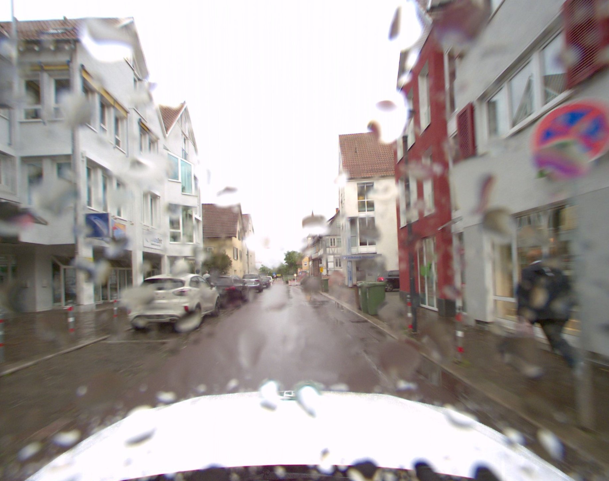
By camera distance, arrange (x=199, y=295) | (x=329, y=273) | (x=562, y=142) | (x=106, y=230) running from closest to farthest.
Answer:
(x=562, y=142)
(x=199, y=295)
(x=106, y=230)
(x=329, y=273)

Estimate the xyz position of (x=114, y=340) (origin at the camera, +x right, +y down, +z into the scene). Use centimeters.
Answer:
(-472, 243, 753)

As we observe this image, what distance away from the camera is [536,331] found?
4433mm

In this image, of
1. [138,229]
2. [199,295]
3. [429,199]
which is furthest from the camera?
[138,229]

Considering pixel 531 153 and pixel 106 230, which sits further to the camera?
pixel 106 230

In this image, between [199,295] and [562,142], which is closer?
[562,142]

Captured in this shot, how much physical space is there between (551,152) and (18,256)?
18148 millimetres

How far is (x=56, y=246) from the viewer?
45.0 ft

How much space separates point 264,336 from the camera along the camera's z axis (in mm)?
7373

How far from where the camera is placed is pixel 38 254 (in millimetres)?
13685

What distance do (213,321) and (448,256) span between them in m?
7.33

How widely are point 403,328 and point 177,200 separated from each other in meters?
19.1

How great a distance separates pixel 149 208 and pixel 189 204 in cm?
403

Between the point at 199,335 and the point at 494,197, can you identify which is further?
the point at 199,335

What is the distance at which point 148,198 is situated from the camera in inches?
752

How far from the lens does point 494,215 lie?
700 cm

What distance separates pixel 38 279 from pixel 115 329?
913 centimetres

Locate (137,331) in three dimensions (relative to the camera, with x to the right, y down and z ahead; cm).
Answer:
(-437, 232, 797)

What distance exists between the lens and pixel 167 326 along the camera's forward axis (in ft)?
26.1

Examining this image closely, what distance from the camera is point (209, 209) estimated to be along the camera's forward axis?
1673 inches

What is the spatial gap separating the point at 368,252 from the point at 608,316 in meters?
23.5

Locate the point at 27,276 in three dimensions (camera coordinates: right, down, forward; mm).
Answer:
(-12181, 1553, 13418)

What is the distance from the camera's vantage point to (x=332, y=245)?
42953 millimetres
